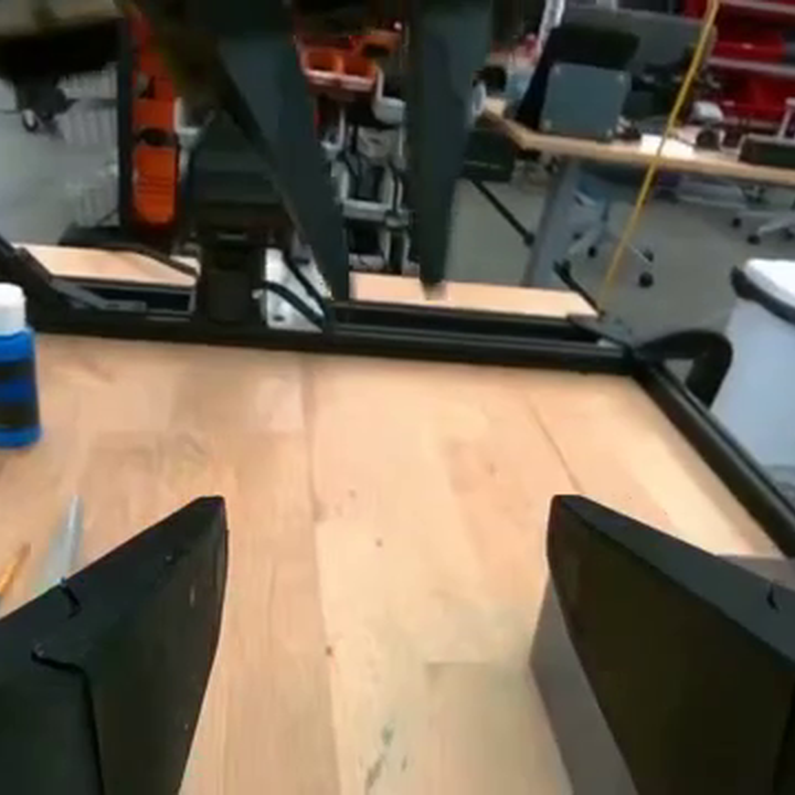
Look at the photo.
**If someone blew on the blue bottle at (x=5, y=367) from the side facing away from the middle of the photo, which way would it drift in the image, left or right?**
right

**After a horizontal flip (left swapped with right), which half of the image would the blue bottle at (x=5, y=367) be in, right or left?**
right

